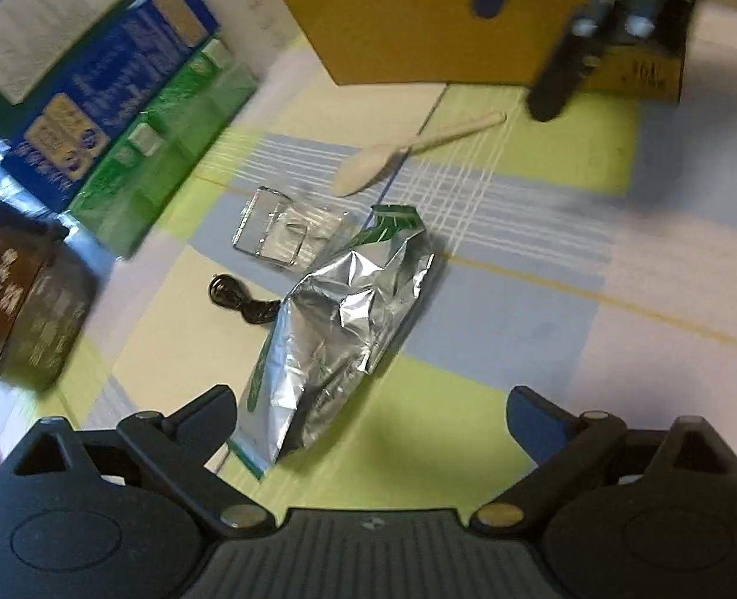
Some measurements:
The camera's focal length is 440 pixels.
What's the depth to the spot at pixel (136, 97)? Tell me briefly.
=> 37.0 cm.
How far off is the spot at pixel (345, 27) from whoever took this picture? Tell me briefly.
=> Looks like 33.8 cm.
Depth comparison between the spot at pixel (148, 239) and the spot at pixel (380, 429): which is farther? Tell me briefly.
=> The farther one is the spot at pixel (148, 239).
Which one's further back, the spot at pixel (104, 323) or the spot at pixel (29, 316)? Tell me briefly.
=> The spot at pixel (104, 323), by depth.
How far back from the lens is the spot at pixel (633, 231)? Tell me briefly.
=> Approximately 23.1 cm.
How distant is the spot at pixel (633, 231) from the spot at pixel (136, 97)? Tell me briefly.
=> Best guess: 45.6 cm.
